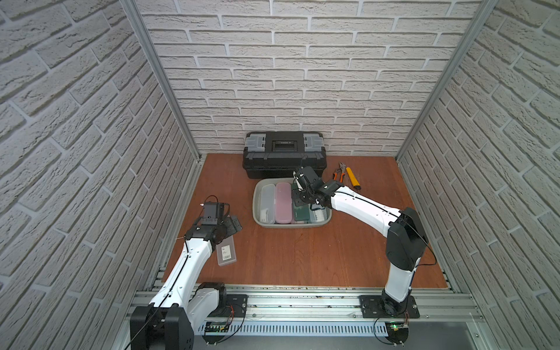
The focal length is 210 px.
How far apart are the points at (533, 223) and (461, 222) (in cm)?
24.9
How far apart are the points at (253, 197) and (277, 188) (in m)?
0.130
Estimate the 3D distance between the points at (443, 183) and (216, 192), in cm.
105.1
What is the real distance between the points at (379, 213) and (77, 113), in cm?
80.7
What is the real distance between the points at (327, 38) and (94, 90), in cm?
77.3
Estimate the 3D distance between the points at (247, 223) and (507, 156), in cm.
95.4
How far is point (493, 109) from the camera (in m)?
0.690
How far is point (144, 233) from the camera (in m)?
0.820
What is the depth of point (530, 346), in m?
0.593
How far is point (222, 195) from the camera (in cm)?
109.0
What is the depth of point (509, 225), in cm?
64.0
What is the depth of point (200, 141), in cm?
120.4
